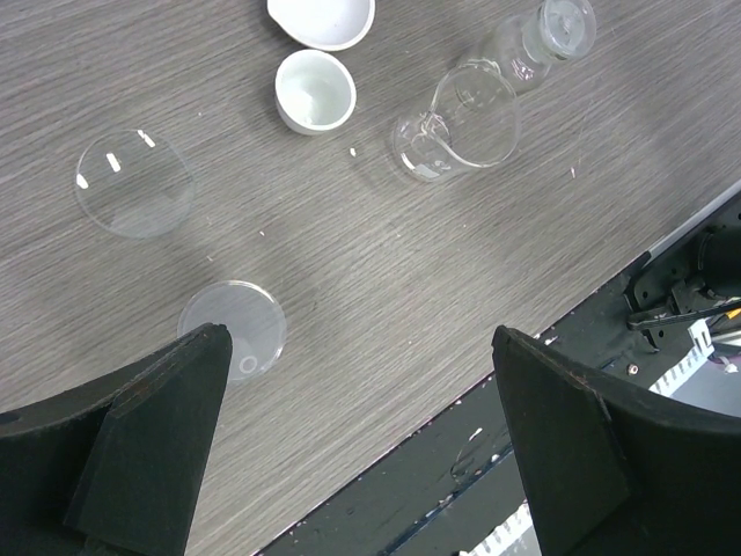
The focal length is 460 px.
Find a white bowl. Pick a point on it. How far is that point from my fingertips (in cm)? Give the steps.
Where the fingertips would meet: at (361, 336), depth ≈ 14.9 cm
White bowl: at (330, 26), depth ≈ 28.0 cm
Forward = object depth − fingertip depth = 28.0 − 14.9 = 13.1 cm
Right of the fingertips ≈ -2.2 cm
Down from the fingertips ≈ -17.6 cm
Distance = √(forward² + right² + down²) = √(13.1² + (-2.2)² + (-17.6)²) = 22.1 cm
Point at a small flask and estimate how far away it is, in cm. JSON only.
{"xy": [530, 41], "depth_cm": 25.6}
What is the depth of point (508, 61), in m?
0.28
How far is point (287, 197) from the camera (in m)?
0.29
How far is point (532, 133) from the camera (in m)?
0.35
